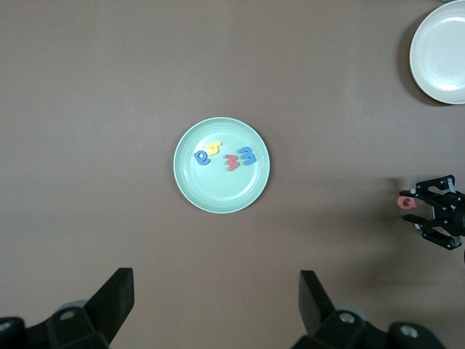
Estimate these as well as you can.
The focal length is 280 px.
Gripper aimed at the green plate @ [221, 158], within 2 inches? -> nope
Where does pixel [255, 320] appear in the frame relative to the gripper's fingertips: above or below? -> below
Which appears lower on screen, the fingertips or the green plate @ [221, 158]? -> the fingertips
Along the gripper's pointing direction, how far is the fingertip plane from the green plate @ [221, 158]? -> 17.4 inches
